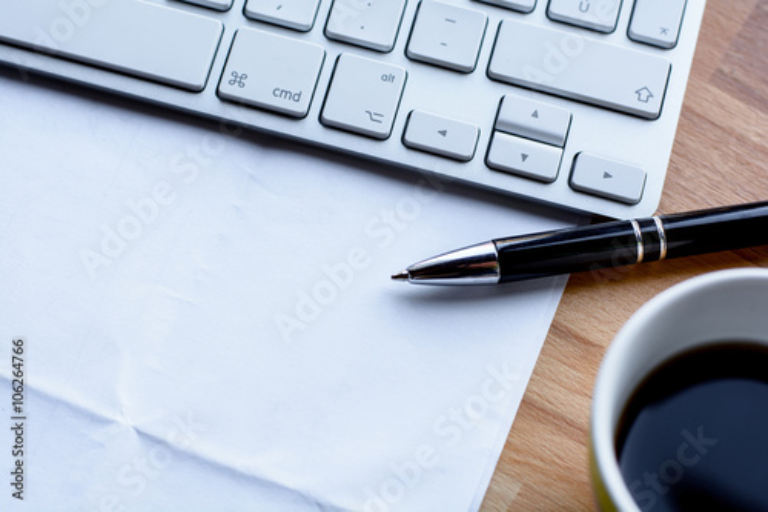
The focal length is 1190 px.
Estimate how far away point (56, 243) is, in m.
0.27
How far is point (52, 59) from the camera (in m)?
0.28
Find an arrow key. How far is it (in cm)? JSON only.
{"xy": [607, 179], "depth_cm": 26.3}
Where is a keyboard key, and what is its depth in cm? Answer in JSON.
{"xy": [579, 68], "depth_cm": 26.8}
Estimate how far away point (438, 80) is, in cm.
27.1
